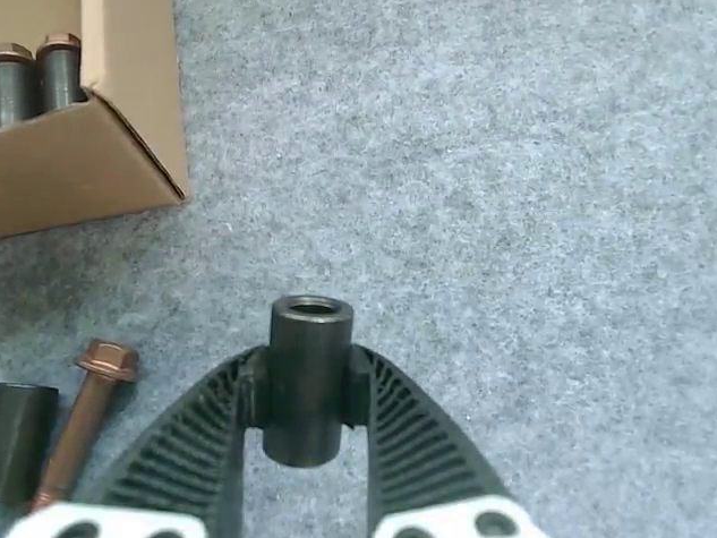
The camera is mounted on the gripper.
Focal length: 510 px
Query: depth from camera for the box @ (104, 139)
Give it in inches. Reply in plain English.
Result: Looking through the camera, the box @ (104, 139) is about 5.8 in away.
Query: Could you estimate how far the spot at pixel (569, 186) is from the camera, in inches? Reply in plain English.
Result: The distance from the camera to the spot at pixel (569, 186) is 7.3 in.
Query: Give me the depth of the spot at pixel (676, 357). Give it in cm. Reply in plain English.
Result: In camera coordinates, the spot at pixel (676, 357) has a depth of 16.4 cm.
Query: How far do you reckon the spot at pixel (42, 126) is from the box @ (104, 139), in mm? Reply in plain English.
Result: The Euclidean distance from the spot at pixel (42, 126) to the box @ (104, 139) measures 16 mm.
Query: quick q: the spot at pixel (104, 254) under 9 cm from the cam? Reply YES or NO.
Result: NO.
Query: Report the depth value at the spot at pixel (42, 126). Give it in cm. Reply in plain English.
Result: The camera is separated from the spot at pixel (42, 126) by 13.6 cm.
